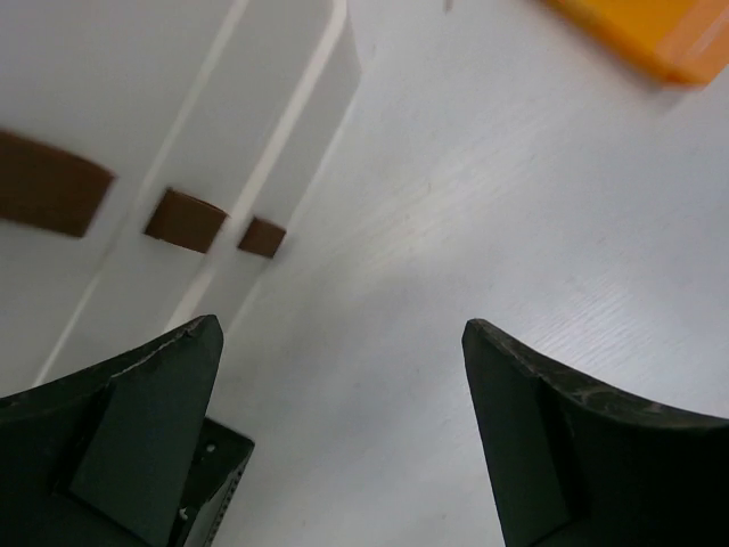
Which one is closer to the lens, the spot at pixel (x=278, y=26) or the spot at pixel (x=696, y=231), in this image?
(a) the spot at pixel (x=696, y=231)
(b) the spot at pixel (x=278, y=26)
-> (b)
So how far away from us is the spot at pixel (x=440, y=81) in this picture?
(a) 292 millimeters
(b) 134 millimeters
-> (a)
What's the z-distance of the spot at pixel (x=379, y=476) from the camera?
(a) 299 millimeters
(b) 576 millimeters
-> (a)
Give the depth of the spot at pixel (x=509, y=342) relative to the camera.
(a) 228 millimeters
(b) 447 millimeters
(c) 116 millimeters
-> (c)
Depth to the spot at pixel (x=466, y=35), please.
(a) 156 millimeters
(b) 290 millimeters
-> (b)
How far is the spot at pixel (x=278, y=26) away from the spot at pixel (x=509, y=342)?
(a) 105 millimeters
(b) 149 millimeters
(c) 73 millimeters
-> (b)
